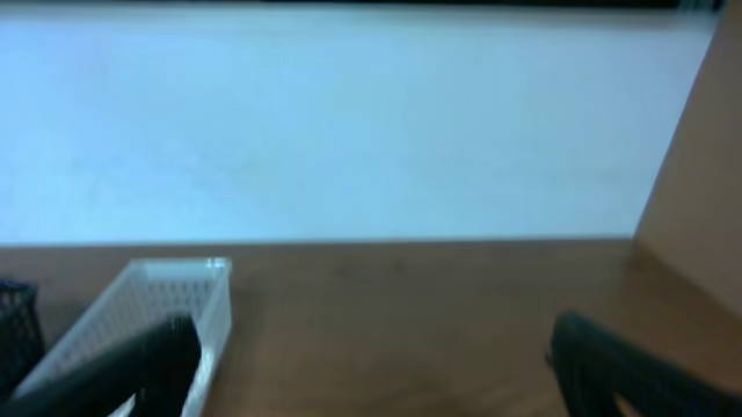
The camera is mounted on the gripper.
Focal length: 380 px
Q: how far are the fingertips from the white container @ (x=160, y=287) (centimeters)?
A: 44.6
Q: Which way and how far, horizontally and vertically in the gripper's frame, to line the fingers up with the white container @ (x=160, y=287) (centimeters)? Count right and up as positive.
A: (-25.5, -20.8)
